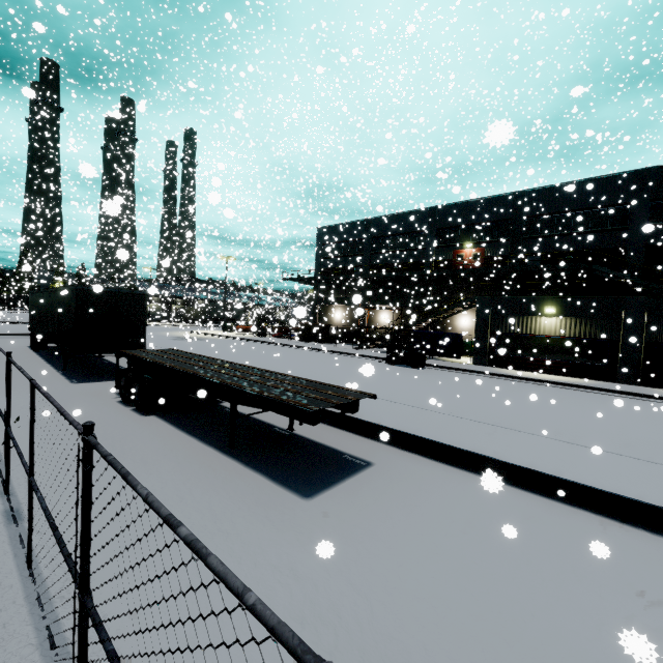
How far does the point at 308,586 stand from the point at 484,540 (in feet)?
9.49

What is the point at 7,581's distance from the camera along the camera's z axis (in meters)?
3.33

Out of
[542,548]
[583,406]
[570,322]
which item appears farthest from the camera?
[570,322]

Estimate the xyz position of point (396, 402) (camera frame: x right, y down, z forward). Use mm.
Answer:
(2231, 2445, 11422)

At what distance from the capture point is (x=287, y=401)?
6.38 metres

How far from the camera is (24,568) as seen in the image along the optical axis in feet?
11.7

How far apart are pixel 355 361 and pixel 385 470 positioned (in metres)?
17.2

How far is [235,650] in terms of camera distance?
2.91 metres

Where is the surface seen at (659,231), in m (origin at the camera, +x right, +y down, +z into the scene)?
(23.47, -7.16, 23.73)

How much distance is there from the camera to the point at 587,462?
281 inches

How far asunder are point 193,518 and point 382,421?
5614mm

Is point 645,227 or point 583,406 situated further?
point 583,406

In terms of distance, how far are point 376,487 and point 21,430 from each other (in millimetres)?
8048

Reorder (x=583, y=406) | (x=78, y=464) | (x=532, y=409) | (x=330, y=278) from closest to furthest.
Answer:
(x=78, y=464), (x=532, y=409), (x=583, y=406), (x=330, y=278)

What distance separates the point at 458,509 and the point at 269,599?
148 inches

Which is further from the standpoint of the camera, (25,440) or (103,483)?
(25,440)

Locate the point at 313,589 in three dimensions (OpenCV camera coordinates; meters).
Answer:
(-0.21, 2.95, 3.78)

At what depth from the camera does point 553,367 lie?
69.3 feet

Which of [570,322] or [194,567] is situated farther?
[570,322]

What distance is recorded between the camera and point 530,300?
21.9 m

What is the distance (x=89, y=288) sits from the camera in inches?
538

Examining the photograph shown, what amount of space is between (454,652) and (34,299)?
2822cm

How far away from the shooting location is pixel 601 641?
3514 millimetres
